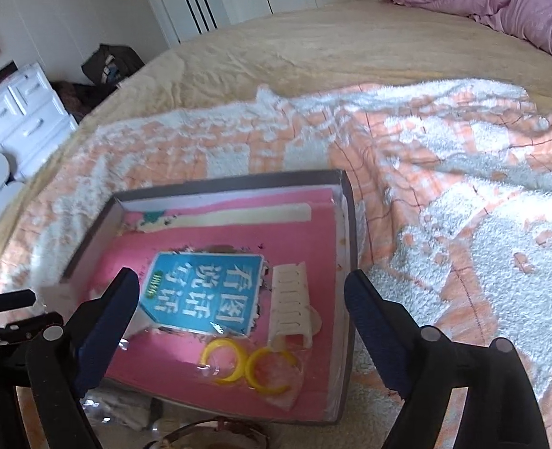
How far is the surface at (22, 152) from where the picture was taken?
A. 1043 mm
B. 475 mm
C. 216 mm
A.
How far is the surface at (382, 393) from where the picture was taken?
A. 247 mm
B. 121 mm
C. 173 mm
C.
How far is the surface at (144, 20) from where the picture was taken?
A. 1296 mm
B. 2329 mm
B.
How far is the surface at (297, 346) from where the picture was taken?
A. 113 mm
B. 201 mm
B.
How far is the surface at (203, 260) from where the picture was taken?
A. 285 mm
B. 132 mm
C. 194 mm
A.
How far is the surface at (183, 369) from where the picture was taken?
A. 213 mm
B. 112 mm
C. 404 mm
A.
